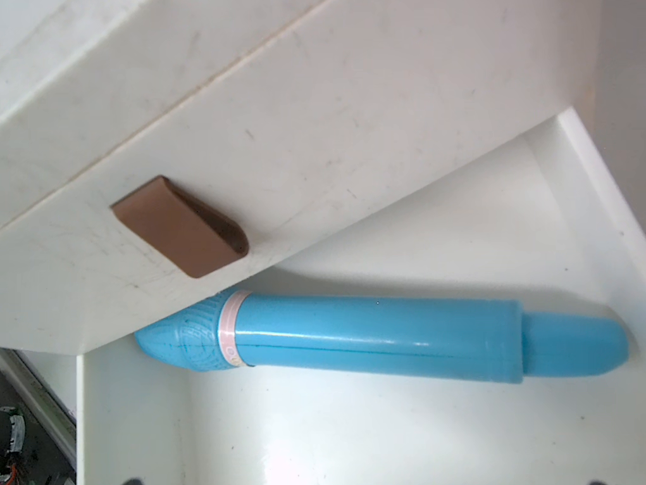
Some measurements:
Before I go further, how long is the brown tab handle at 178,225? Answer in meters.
0.035

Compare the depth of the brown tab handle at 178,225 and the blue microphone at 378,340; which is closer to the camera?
brown tab handle

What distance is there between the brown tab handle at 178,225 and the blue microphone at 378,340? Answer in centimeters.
9.5

